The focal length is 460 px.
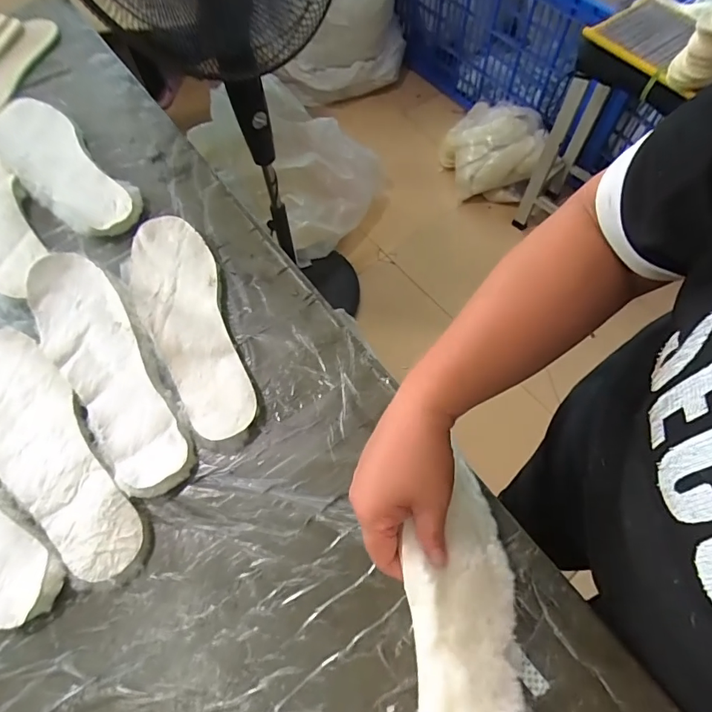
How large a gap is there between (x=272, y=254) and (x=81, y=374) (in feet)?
0.768

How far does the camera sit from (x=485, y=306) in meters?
0.330

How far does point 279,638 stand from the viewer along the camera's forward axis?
369mm

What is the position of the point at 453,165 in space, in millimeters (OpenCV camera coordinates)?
(356, -701, 1675)

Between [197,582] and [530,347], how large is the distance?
1.097 feet

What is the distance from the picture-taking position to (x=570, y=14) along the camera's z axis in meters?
1.237

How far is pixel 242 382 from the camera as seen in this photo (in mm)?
446

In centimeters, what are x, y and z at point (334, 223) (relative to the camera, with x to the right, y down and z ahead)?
(-6.6, -40.8, 140.0)

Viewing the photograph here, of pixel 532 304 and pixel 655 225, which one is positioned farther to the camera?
pixel 532 304

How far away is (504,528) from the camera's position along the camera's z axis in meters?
0.400

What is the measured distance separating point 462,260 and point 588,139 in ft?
1.765

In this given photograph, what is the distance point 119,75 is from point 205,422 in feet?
1.761

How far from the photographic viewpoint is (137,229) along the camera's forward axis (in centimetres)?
52.5

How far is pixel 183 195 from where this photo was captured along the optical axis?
1.835 ft

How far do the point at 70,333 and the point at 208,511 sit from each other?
239mm

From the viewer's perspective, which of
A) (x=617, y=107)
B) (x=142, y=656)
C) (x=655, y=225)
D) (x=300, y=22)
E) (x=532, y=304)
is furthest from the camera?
(x=617, y=107)

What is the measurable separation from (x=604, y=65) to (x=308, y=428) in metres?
1.154

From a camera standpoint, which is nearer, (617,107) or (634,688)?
(634,688)

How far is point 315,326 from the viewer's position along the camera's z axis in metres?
0.490

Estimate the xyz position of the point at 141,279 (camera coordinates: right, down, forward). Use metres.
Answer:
(-0.235, -0.084, 0.500)

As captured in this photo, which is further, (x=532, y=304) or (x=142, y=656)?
(x=142, y=656)

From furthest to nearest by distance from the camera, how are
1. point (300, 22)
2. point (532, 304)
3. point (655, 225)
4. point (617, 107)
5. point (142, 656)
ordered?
point (617, 107) → point (300, 22) → point (142, 656) → point (532, 304) → point (655, 225)

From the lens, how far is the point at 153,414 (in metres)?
0.434
